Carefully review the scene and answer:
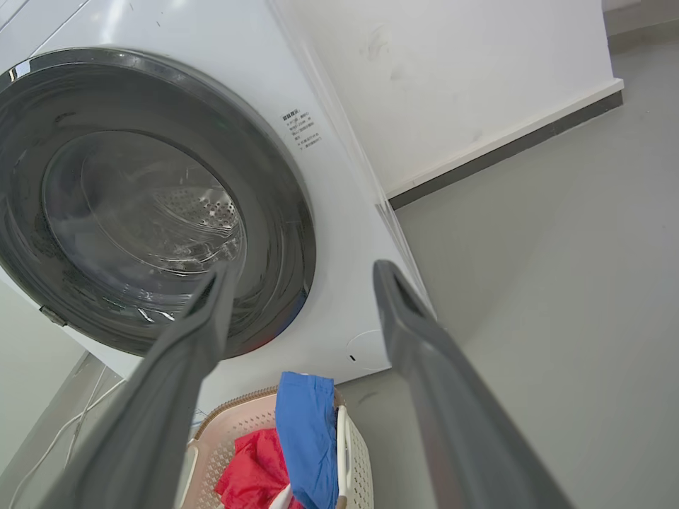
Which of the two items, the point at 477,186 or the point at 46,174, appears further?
the point at 477,186

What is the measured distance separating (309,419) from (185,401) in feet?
1.534

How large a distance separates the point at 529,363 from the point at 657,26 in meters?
1.237

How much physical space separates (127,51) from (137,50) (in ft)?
0.094

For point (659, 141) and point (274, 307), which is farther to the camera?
point (659, 141)

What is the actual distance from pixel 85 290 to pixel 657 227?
1.009 m

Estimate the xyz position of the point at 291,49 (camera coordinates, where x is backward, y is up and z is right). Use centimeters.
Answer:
(-36.5, 21.9, -5.2)

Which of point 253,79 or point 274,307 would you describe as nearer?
point 253,79

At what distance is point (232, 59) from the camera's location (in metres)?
0.366

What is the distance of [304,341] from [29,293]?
1.485 ft

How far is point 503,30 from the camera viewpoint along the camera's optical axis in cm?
89.0

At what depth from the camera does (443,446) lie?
0.069 metres

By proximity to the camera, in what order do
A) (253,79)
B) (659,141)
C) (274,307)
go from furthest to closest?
(659,141) > (274,307) > (253,79)

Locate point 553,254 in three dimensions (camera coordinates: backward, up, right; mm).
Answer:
(-745, -1, 425)

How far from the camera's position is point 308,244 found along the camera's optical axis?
44.7 centimetres

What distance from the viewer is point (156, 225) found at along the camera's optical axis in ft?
1.716

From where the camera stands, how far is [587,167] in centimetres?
88.7

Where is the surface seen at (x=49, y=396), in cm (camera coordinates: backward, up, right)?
(-111.2, -50.7, -102.9)

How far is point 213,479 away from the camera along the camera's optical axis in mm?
586

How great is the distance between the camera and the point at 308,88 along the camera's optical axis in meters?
0.387

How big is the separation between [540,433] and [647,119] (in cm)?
84.3

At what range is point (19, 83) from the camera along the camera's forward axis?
0.327m

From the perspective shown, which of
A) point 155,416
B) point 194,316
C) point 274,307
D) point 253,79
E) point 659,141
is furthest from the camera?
point 659,141
